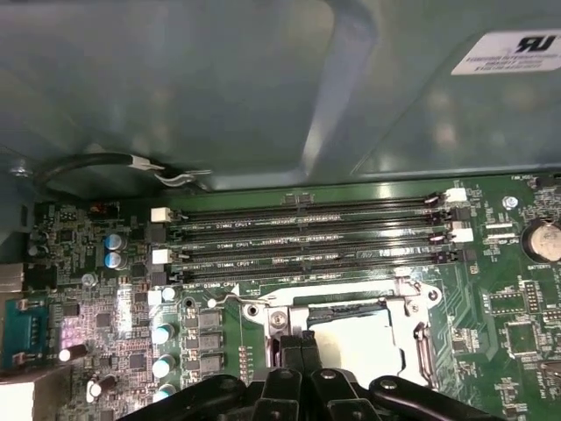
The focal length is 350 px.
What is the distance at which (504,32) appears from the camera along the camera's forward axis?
0.251ft

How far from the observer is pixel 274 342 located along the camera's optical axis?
0.17 metres

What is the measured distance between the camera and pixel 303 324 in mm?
169

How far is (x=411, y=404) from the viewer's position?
0.317 ft

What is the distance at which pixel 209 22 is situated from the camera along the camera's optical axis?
0.07 meters

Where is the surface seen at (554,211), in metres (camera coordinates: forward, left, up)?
(0.194, -0.155, 0.001)

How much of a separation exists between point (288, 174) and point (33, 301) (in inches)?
5.58

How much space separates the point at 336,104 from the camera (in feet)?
0.35

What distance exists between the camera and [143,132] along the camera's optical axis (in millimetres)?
121

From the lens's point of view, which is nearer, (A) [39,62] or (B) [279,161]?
(A) [39,62]

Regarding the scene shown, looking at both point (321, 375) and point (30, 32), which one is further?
point (321, 375)

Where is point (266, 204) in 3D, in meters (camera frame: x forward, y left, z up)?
(0.185, 0.007, 0.005)

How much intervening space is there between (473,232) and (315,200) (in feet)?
0.29

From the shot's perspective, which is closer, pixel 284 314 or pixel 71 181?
pixel 71 181

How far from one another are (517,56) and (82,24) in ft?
0.33

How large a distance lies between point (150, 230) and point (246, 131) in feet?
0.29

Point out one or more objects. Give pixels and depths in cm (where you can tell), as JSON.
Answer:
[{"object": "thin wire lever", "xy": [252, 301]}, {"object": "chip", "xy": [364, 344], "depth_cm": 16.9}]

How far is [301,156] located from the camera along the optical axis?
6.00 inches
